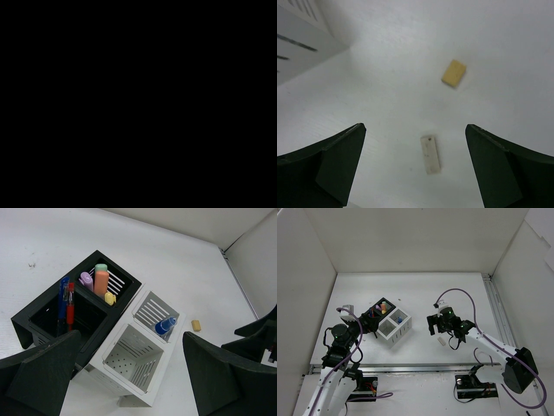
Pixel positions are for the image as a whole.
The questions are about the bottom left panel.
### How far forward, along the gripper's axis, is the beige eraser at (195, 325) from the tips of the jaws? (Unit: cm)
Roughly 21.8 cm.

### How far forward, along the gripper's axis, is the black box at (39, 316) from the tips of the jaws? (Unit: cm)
Roughly 6.1 cm.

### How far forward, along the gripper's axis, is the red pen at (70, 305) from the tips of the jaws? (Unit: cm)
Roughly 8.9 cm.

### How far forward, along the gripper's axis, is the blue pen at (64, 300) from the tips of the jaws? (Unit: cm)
Roughly 8.9 cm.

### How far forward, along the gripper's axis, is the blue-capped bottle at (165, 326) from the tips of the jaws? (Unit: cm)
Roughly 8.7 cm.

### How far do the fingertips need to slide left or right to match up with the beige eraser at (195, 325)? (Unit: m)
Around 0.184 m right.

